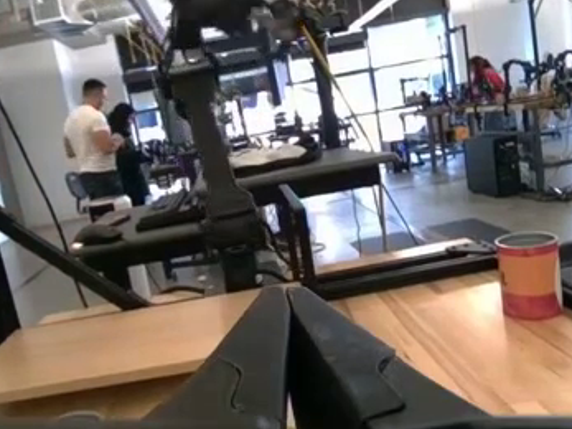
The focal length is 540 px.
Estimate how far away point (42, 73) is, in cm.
532.5
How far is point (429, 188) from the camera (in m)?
5.237
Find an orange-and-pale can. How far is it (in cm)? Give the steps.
Location: (528, 249)
Opposite edges: (526, 234), (532, 319)
Apparent size = sqrt((532 - 526)^2 + (319 - 234)^2) = 85 px
Physical size ≈ 9.8 cm
Depth = focal length * physical size / apparent size = 540 * 9.8 / 85 = 62.3 cm
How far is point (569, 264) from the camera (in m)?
0.669
